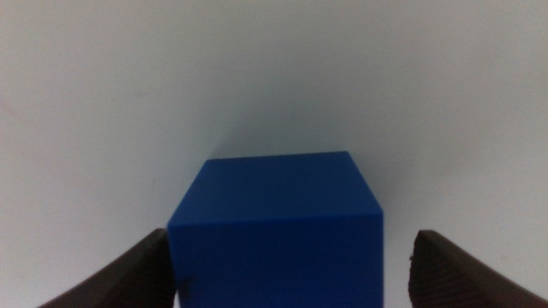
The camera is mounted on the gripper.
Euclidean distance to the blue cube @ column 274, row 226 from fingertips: 3.1 cm
